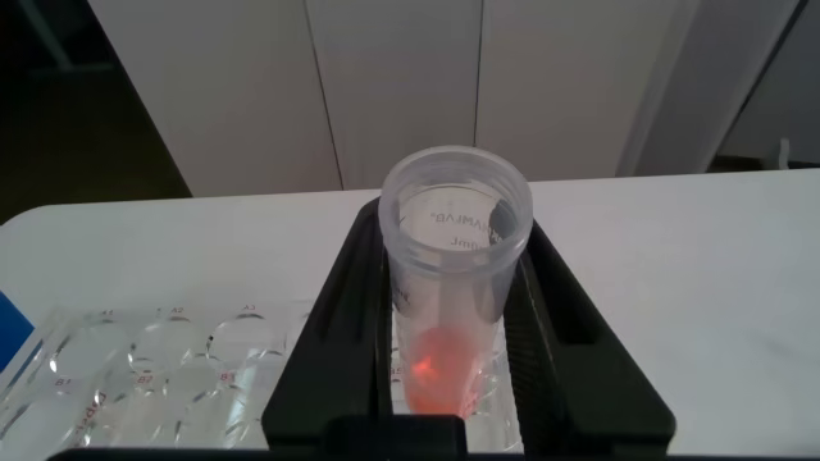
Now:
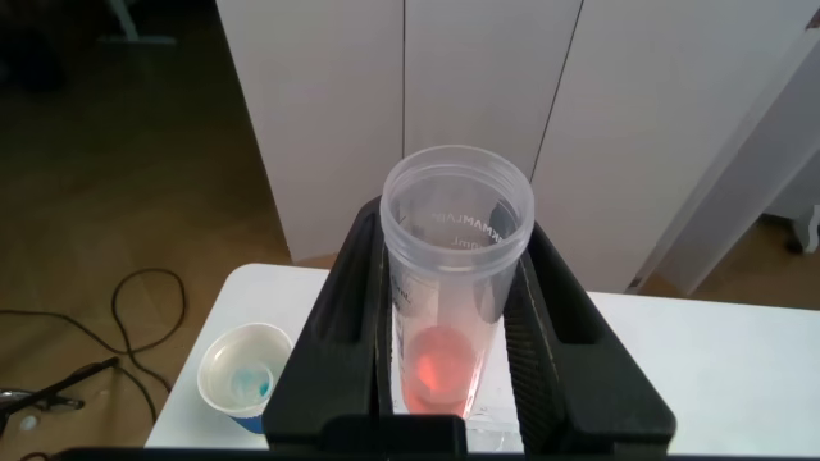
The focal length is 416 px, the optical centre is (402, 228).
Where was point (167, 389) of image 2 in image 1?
hidden
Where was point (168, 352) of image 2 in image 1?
hidden
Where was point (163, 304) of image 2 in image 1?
hidden
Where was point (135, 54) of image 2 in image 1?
[69, 82]
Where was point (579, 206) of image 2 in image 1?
[525, 159]
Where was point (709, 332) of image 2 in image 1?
[636, 205]
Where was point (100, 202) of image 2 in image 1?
hidden
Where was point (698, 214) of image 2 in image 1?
[655, 153]
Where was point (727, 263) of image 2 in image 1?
hidden
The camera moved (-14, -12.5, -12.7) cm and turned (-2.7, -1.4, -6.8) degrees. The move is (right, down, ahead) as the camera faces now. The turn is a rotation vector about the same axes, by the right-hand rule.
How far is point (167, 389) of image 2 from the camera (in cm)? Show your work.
Same point in image 1: hidden, so can't triangulate
Depth ≈ 118.1 cm
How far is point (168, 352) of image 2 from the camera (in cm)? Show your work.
Same point in image 1: hidden, so can't triangulate
Depth ≈ 126.8 cm
